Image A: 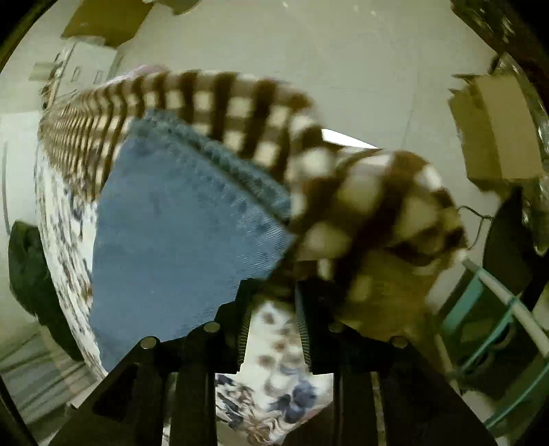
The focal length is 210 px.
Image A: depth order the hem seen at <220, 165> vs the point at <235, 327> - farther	The hem seen at <220, 165>.
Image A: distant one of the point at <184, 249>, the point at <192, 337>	The point at <184, 249>.
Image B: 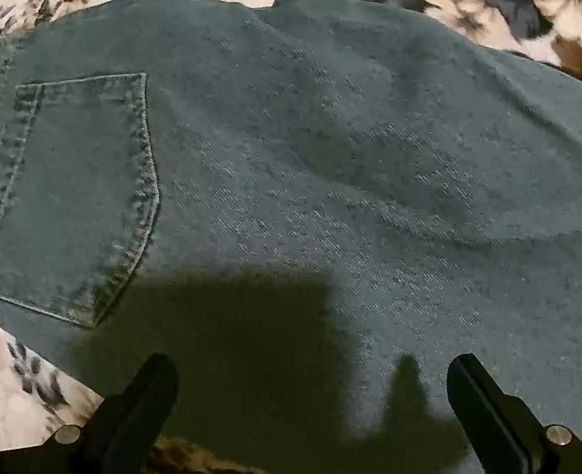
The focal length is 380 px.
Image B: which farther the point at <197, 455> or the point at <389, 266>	The point at <197, 455>.
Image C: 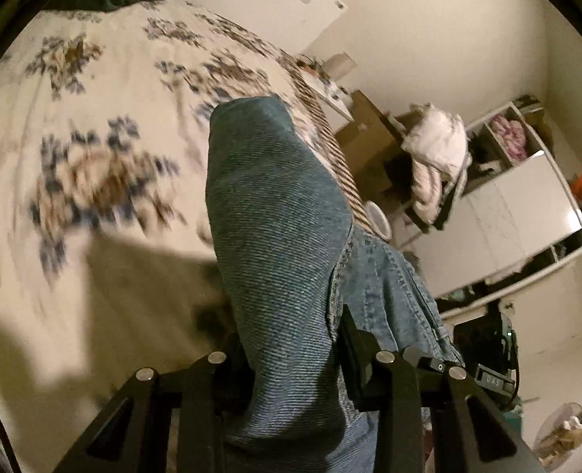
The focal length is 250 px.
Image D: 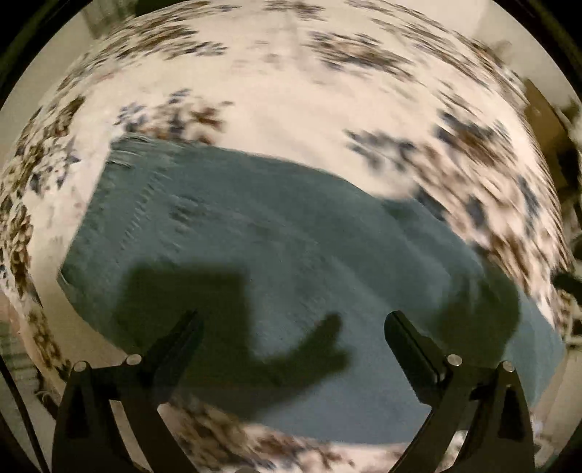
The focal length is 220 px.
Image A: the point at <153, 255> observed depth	14 cm.
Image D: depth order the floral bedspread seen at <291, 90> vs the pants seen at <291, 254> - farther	The floral bedspread.
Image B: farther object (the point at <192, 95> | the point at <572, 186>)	The point at <192, 95>.
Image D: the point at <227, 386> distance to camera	14 cm.
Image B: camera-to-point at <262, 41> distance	15 cm.
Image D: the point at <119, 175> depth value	16 cm.
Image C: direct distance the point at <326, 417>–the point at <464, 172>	193 cm.
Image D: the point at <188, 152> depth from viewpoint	17 cm.
